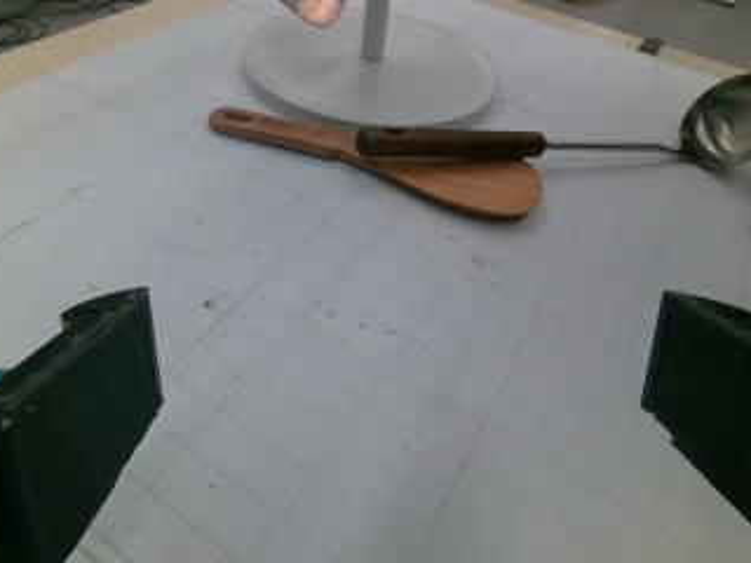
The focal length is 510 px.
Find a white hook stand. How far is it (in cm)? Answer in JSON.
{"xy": [381, 69], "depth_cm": 40.0}
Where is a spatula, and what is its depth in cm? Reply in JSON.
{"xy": [494, 191], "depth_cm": 31.3}
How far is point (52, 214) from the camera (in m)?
0.28
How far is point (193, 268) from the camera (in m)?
0.26
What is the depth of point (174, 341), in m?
0.23
